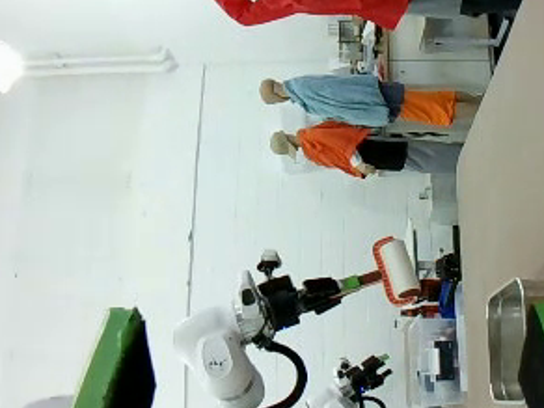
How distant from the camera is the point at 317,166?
5380 millimetres

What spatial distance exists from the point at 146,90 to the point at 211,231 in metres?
1.299

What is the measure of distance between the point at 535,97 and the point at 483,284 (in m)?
0.418

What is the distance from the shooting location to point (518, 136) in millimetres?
824

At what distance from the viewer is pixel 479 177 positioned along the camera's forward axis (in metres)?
1.091

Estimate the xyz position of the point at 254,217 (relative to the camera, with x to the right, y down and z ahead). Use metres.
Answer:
(-0.138, 0.102, 5.214)

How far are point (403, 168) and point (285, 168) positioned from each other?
0.945 metres

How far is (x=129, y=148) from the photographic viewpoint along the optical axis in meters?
5.244

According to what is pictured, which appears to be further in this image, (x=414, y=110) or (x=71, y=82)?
(x=71, y=82)

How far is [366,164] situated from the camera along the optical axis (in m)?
5.206

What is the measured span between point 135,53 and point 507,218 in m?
4.872

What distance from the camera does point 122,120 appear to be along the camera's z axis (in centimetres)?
531.5

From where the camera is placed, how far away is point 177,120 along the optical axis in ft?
17.545

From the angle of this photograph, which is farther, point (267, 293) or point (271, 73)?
point (271, 73)

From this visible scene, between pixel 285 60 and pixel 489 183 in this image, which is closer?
pixel 489 183

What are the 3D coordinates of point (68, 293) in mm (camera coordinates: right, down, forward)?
(-1502, 668, 4804)

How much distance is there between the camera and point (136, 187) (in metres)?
5.145
